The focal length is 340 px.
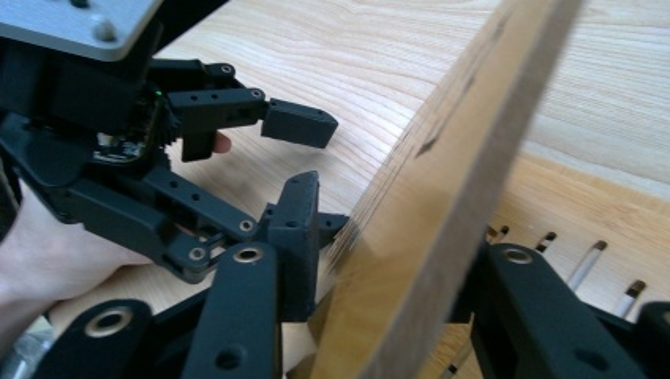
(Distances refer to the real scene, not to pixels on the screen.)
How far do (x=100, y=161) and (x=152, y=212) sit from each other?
0.090ft

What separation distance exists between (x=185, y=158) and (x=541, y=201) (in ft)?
0.59

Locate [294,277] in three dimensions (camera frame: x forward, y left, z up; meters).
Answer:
(0.083, 0.009, -0.021)

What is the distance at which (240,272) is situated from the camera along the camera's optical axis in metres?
0.07

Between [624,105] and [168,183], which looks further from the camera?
[624,105]

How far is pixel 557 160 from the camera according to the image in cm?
16.4

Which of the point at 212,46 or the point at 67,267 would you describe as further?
the point at 212,46

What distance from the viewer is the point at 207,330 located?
54mm

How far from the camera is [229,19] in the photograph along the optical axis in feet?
1.26

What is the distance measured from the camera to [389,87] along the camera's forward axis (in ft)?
0.77

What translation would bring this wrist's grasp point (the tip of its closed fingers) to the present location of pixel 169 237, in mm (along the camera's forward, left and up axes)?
(17, 71, -10)

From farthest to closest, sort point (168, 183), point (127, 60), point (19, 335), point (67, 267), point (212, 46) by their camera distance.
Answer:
point (212, 46) → point (19, 335) → point (67, 267) → point (168, 183) → point (127, 60)

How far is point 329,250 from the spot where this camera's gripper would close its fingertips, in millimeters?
57

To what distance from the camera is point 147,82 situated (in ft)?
0.50

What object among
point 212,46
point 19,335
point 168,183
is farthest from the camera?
point 212,46

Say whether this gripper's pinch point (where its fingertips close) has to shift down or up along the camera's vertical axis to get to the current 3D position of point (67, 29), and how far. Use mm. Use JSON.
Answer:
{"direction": "up", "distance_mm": 52}

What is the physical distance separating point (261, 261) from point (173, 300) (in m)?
0.14

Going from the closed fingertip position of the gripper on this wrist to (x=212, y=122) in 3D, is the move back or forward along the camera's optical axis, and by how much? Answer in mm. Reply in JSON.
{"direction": "forward", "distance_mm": 61}

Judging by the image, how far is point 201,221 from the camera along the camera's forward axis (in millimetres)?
139

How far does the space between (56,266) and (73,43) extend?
4.83 inches

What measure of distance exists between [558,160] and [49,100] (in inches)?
8.12

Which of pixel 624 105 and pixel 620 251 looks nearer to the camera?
pixel 620 251

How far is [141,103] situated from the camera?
5.65 inches

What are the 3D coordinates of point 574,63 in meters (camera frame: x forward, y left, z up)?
(0.194, -0.138, 0.072)

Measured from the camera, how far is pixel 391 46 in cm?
25.9

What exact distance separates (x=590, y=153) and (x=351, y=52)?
0.18m

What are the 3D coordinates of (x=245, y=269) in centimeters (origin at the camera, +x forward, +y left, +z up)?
(7.0, 1.8, -1.6)
